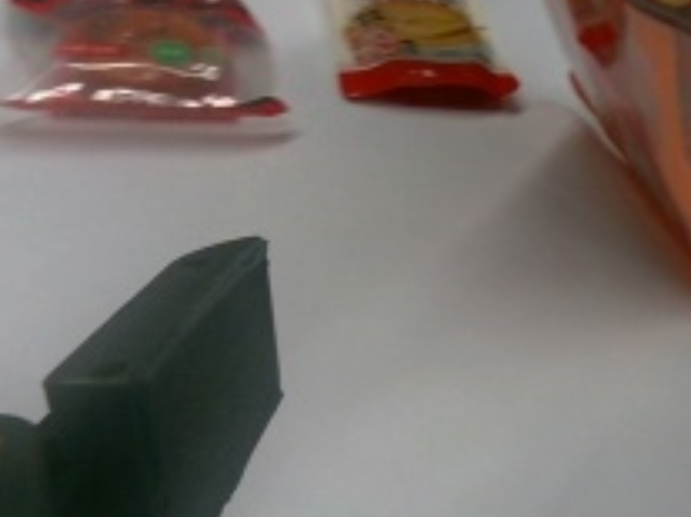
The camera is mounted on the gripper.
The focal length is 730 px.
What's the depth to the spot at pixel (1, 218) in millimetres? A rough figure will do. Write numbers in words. two hundred eighty millimetres
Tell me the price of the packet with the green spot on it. The photo can't show its price.
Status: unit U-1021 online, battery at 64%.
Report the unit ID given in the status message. U-1021
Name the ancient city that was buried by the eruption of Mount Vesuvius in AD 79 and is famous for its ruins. Pompeii
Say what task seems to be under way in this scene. The gripper seems to be working around packaged items on a white surface, perhaps to pick one up.
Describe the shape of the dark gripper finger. It is a blocky shape with flat faces and an angled end.
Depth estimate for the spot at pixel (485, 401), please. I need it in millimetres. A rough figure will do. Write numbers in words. two hundred twenty-eight millimetres
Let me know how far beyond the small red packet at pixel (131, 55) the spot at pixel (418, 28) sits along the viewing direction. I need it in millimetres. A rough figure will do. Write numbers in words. sixty millimetres
